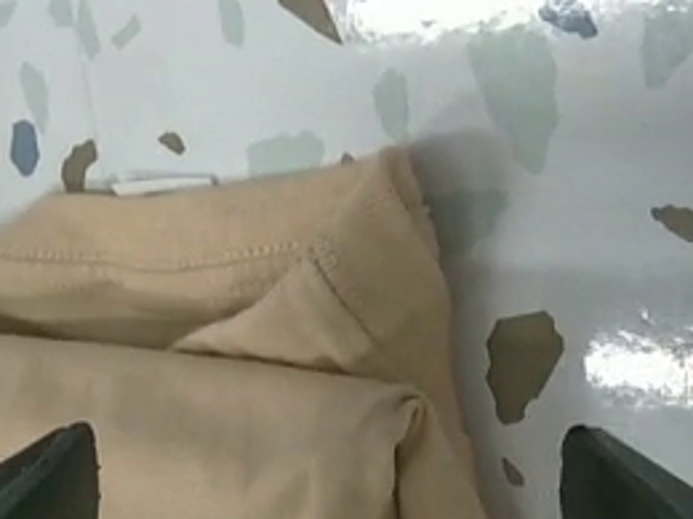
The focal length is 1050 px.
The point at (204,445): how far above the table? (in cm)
Its height is 3.8 cm.
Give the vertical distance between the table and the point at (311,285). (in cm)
It's 2.6 cm up.
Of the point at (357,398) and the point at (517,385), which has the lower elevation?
It's the point at (517,385).
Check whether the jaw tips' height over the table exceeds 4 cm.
yes
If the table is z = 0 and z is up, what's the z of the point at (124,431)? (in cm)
It's 3.8 cm up.
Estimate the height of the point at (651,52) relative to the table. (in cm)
It's 0.0 cm up.
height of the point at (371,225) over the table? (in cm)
Its height is 1.8 cm.
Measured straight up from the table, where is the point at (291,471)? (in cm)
Its height is 4.2 cm.
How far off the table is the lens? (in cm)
The camera is at 15.8 cm.
